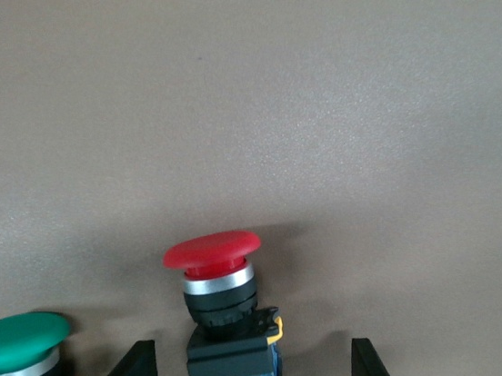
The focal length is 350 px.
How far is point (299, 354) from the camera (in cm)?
16.4
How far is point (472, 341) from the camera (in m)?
0.16
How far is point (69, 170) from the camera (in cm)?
15.6
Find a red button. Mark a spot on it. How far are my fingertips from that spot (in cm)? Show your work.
Where the fingertips would meet: at (253, 347), depth ≈ 16.4 cm
Red button: at (213, 256), depth ≈ 13.6 cm
Forward = object depth − fingertip depth = 13.6 − 16.4 = -2.8 cm
Right of the fingertips ≈ -1.4 cm
Down from the fingertips ≈ -4.5 cm
Straight-line distance = √(forward² + right² + down²) = √((-2.8)² + (-1.4)² + (-4.5)²) = 5.5 cm
